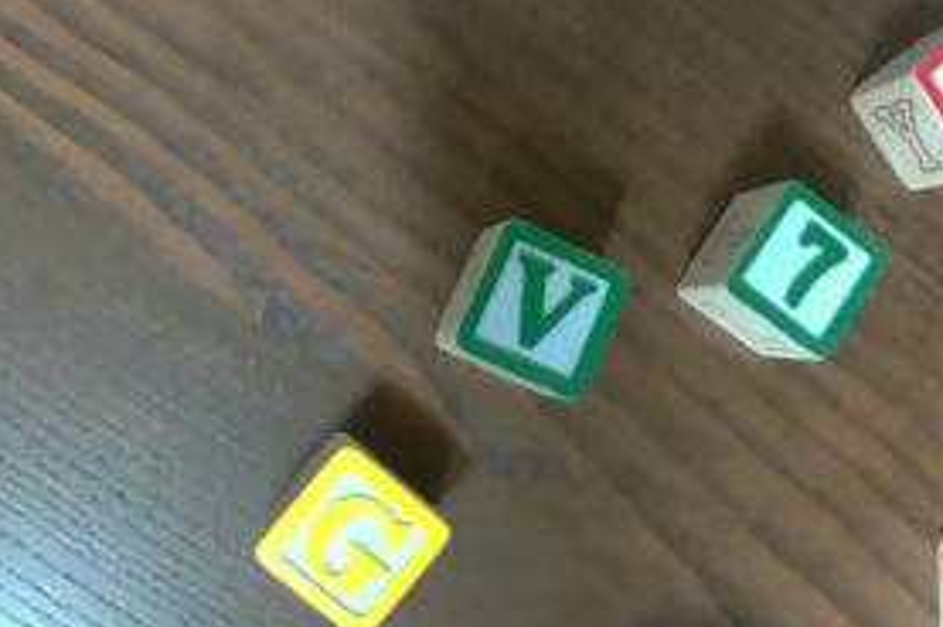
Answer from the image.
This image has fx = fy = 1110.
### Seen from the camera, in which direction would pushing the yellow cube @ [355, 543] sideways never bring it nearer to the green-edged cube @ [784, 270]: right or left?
Left

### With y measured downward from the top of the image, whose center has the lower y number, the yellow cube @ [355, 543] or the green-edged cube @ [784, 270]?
The green-edged cube

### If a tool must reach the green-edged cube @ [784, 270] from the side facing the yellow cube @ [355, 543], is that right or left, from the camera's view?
Left

